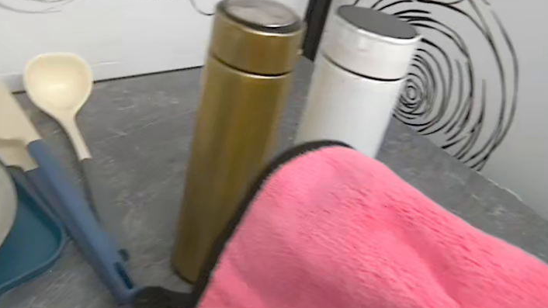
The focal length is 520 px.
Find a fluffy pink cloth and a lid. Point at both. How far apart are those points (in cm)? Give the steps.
Fluffy pink cloth: at (400, 283), depth ≈ 18.1 cm
Lid: at (254, 31), depth ≈ 33.2 cm
Offset in the image plane ≈ 11.6 cm
Depth offset = 33.2 − 18.1 = 15.1 cm
Distance = √(offset in the image plane² + depth offset²) = √(11.6² + 15.1²) = 19.0 cm
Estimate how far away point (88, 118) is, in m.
0.618
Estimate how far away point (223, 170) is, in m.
0.386
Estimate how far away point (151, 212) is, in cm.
50.5
